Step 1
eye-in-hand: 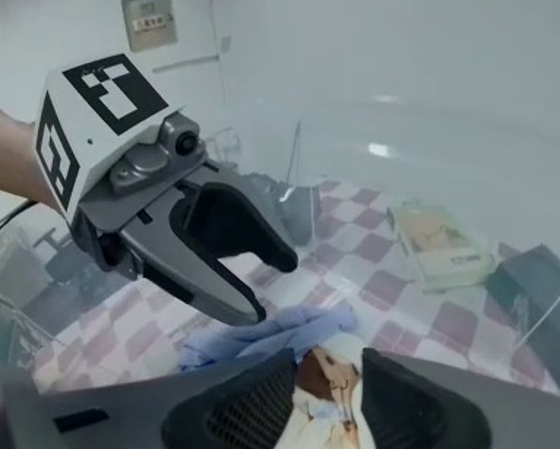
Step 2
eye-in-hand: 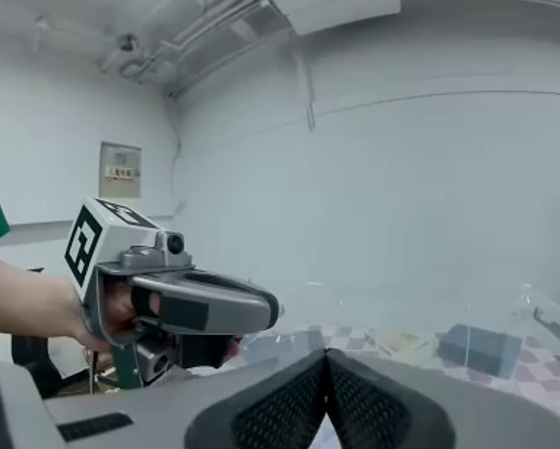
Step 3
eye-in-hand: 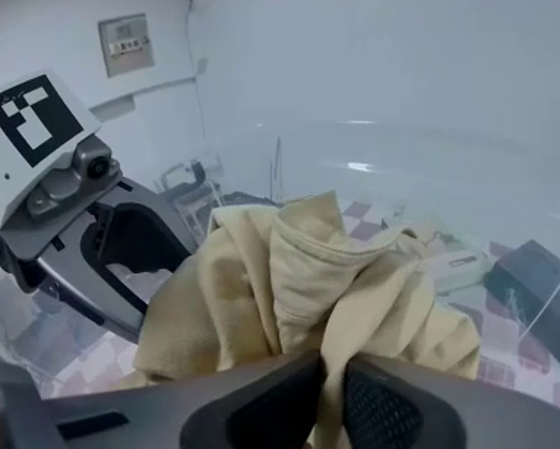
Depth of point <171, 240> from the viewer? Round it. 18 centimetres.
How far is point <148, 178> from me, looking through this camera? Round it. 220 centimetres.
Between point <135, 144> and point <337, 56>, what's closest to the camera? Point <337, 56>.
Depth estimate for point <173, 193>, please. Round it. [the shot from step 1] 15 centimetres.
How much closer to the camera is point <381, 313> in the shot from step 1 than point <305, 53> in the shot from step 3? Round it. 97 centimetres.
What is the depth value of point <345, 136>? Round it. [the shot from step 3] 139 centimetres.
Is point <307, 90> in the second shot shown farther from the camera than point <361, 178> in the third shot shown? Yes.
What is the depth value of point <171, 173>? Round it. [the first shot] 15 centimetres.
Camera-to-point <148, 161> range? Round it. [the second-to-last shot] 237 centimetres.
